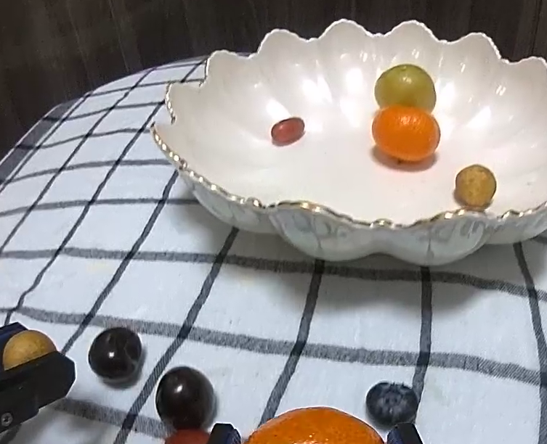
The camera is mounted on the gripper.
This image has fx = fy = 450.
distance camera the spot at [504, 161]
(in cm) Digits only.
29.0
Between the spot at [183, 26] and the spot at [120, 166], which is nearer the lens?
spot at [120, 166]
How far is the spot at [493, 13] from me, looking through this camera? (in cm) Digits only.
54.9
